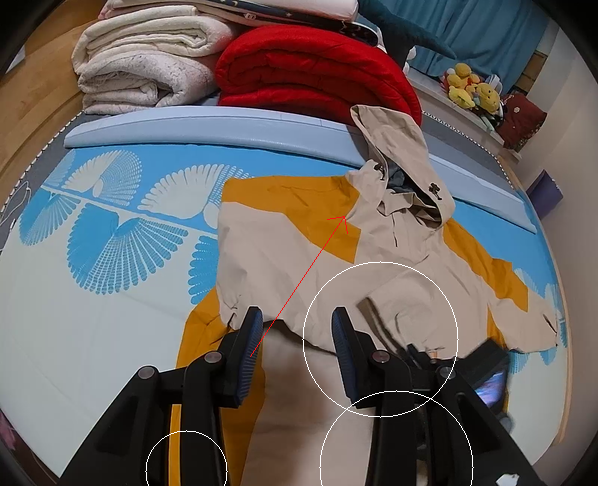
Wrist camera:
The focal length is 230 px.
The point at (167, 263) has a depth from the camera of 11.5 inches.
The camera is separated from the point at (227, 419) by 8.0 inches.
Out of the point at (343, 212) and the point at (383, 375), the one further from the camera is the point at (343, 212).
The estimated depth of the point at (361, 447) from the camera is 8.0 inches.
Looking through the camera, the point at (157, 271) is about 11.1 inches away.
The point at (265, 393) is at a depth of 9.0 inches.
